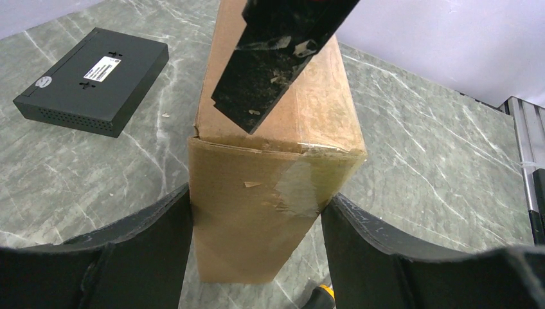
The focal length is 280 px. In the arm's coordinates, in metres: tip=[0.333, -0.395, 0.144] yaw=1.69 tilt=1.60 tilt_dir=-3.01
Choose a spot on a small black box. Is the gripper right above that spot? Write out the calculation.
Small black box: pixel (85, 96)
Spot straight below the gripper: (260, 188)
Gap right in the image ≈ -0.186 m
Gap up in the image ≈ 0.157 m
Image right, in the arm's axes = (cos(yaw), sin(yaw)) = (cos(1.69), sin(1.69)) = (-0.119, 0.993)
Image up, in the arm's axes = (-sin(yaw), cos(yaw)) = (-0.993, -0.119)
Move = gap right × image right + gap up × image up = -0.186 × (-0.119, 0.993) + 0.157 × (-0.993, -0.119) = (-0.134, -0.203) m
Target = tip + move = (0.333, -0.395) + (-0.134, -0.203) = (0.199, -0.598) m
Length of the move = √((-0.134)² + (-0.203)²) = 0.243 m
Lined up (within 0.02 m)? 0.243 ≥ 0.02, so no
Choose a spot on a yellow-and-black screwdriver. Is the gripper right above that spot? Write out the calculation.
Yellow-and-black screwdriver: pixel (324, 292)
Spot straight below the gripper: (260, 188)
Gap right in the image ≈ 0.068 m
Gap up in the image ≈ -0.020 m
Image right, in the arm's axes = (cos(yaw), sin(yaw)) = (cos(1.69), sin(1.69)) = (-0.119, 0.993)
Image up, in the arm's axes = (-sin(yaw), cos(yaw)) = (-0.993, -0.119)
Move = gap right × image right + gap up × image up = 0.068 × (-0.119, 0.993) + (-0.020) × (-0.993, -0.119) = (0.012, 0.070) m
Target = tip + move = (0.333, -0.395) + (0.012, 0.070) = (0.345, -0.325) m
Length of the move = √(0.012² + 0.070²) = 0.071 m
Lined up (within 0.02 m)? 0.071 ≥ 0.02, so no
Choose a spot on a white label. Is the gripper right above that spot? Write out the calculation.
White label: pixel (97, 74)
Spot straight below the gripper: (260, 188)
Gap right in the image ≈ -0.188 m
Gap up in the image ≈ 0.195 m
Image right, in the arm's axes = (cos(yaw), sin(yaw)) = (cos(1.69), sin(1.69)) = (-0.119, 0.993)
Image up, in the arm's axes = (-sin(yaw), cos(yaw)) = (-0.993, -0.119)
Move = gap right × image right + gap up × image up = -0.188 × (-0.119, 0.993) + 0.195 × (-0.993, -0.119) = (-0.171, -0.210) m
Target = tip + move = (0.333, -0.395) + (-0.171, -0.210) = (0.162, -0.605) m
Length of the move = √((-0.171)² + (-0.210)²) = 0.271 m
Lined up (within 0.02 m)? 0.271 ≥ 0.02, so no
